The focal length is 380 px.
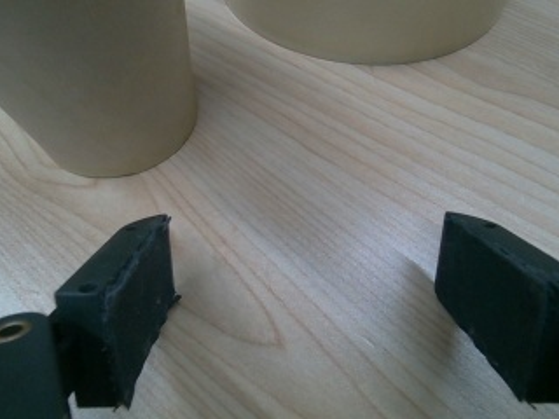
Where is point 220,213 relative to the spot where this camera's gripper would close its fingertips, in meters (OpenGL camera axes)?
(-0.024, 0.007, -0.003)

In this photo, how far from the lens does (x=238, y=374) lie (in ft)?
0.304

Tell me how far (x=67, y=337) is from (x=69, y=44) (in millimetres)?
58

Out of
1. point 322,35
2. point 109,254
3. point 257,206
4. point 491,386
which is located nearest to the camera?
point 109,254

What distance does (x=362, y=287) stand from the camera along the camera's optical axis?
0.104m

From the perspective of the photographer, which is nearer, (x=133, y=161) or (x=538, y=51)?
(x=133, y=161)

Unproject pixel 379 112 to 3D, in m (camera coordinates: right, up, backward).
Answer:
(0.036, 0.035, -0.137)

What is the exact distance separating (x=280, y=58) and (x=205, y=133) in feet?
0.154

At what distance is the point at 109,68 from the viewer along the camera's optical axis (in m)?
0.086

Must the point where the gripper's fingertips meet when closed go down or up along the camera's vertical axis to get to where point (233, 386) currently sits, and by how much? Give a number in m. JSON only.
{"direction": "down", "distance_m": 0.034}

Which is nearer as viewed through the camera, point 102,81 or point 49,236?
point 102,81

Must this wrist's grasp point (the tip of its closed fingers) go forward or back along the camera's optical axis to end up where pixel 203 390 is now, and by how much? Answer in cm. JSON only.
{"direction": "back", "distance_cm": 2.2}

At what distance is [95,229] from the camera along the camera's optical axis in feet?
0.366

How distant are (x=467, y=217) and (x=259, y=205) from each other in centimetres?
5.7

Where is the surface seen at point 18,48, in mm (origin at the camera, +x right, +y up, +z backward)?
(-52, 32, -74)

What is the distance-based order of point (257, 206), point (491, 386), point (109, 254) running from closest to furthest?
point (109, 254), point (491, 386), point (257, 206)

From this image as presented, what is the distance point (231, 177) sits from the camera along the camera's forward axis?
0.122m

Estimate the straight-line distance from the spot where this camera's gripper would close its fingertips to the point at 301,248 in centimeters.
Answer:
0.4

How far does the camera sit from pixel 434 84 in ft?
0.473

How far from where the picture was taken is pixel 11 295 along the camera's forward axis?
0.331 ft

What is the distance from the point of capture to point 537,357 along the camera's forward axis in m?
0.062

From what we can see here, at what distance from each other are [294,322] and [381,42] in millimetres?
105

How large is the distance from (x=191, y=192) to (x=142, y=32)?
0.159 ft

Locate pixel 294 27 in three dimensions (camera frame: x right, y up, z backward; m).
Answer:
(0.006, 0.069, -0.144)

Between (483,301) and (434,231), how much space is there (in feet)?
0.134

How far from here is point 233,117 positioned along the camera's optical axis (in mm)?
134

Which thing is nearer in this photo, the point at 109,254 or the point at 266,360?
the point at 109,254
